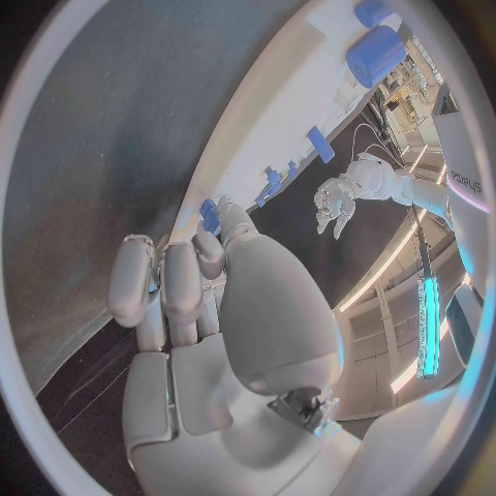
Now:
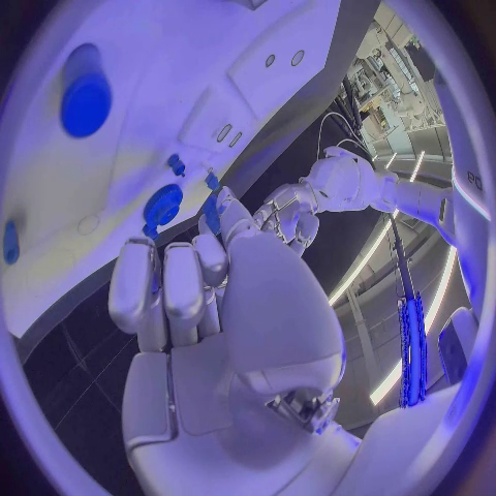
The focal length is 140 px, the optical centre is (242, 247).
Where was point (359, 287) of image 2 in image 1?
[388, 283]
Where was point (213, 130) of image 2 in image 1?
[305, 152]
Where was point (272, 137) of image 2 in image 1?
hidden
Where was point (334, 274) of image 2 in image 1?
[361, 265]
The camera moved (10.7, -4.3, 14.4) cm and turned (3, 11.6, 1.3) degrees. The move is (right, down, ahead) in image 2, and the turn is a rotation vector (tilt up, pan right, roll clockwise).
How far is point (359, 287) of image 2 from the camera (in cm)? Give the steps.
Same point in image 1: (388, 283)
Lens distortion: too large to triangulate
Estimated depth ≈ 238.4 cm
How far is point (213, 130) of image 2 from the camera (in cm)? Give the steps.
Same point in image 1: (305, 152)
Lens distortion: too large to triangulate
Estimated depth ≈ 13.4 cm
